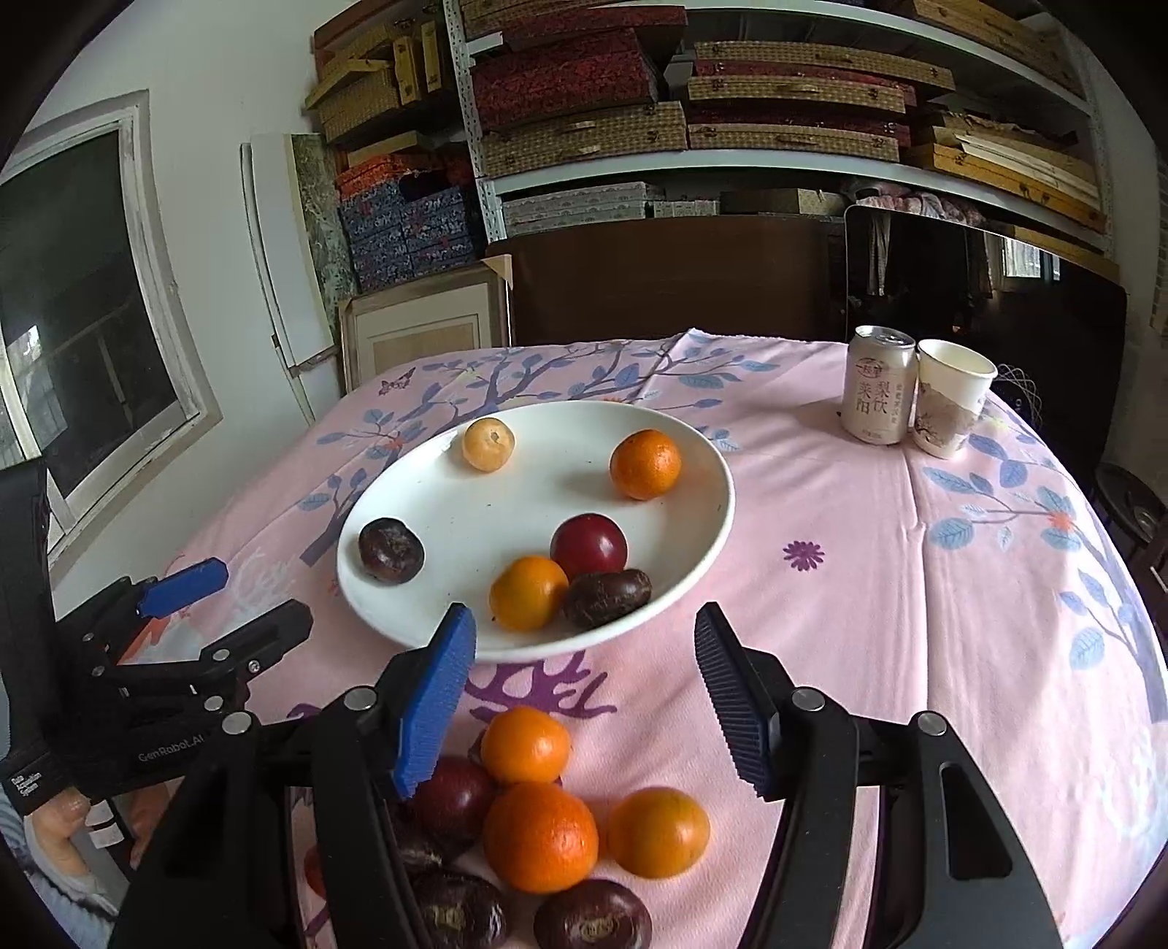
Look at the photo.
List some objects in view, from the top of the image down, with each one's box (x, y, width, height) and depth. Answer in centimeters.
1. woven tan box: [483, 102, 204, 75], 78.9 cm
2. silver drink can: [841, 326, 76, 119], 28.9 cm
3. paper cup: [913, 339, 84, 119], 24.5 cm
4. white plate: [337, 401, 397, 261], 30.8 cm
5. pale yellow round fruit: [461, 418, 54, 54], 34.1 cm
6. orange fruit: [610, 429, 72, 72], 27.9 cm
7. dark brown chestnut: [358, 518, 66, 66], 25.1 cm
8. orange fruit: [489, 556, 80, 75], 20.7 cm
9. dark brown chestnut: [562, 569, 90, 60], 19.1 cm
10. orange fruit: [480, 706, 92, 78], 15.4 cm
11. orange fruit: [483, 783, 116, 111], 11.6 cm
12. orange fruit: [606, 787, 104, 92], 11.8 cm

